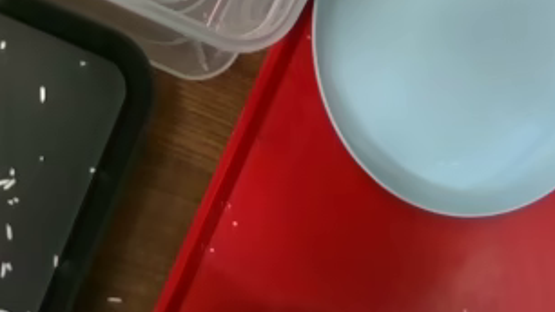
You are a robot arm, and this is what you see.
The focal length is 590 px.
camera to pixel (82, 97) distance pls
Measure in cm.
26.9 cm
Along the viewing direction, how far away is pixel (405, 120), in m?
0.313 m
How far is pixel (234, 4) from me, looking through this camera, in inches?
10.3 in
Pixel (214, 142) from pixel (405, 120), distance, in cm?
10.2 cm
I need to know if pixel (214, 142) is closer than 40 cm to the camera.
Yes
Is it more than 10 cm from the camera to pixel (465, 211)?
Yes
